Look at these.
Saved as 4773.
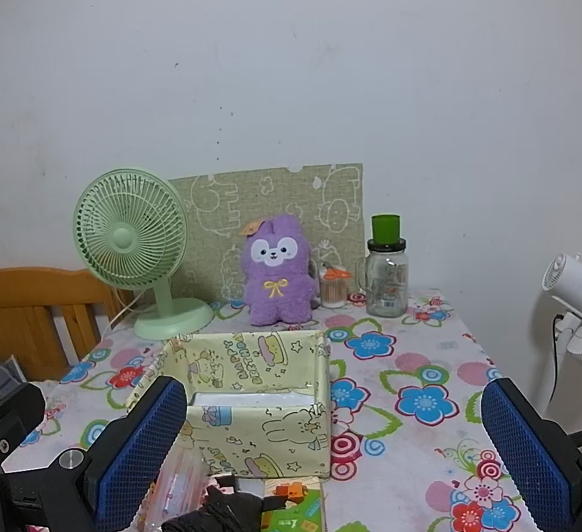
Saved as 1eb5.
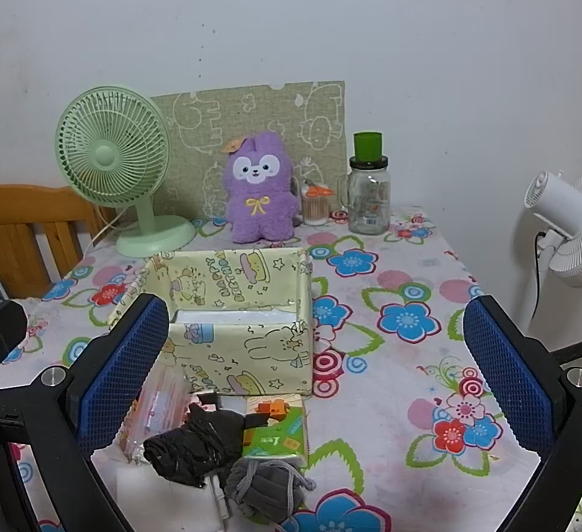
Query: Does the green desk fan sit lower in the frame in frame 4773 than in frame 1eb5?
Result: yes
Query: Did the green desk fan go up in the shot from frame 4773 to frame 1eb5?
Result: yes
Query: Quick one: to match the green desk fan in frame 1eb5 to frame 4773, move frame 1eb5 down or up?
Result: down
